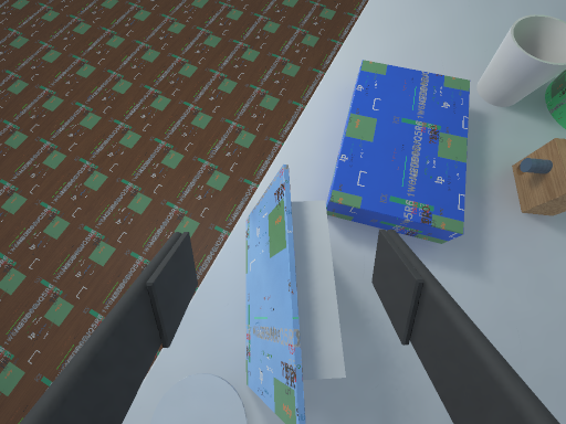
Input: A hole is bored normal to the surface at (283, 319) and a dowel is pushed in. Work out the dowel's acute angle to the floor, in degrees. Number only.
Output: 20
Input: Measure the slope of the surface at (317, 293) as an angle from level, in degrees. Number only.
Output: 0
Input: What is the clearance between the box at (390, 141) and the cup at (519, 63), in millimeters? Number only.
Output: 39
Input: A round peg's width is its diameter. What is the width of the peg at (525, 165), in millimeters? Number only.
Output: 16
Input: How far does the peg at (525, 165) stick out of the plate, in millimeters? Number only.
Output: 22
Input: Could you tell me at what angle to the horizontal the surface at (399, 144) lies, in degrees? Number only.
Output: 0
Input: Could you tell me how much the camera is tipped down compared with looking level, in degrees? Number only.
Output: 69
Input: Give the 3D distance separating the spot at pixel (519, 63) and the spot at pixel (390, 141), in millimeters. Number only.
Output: 183
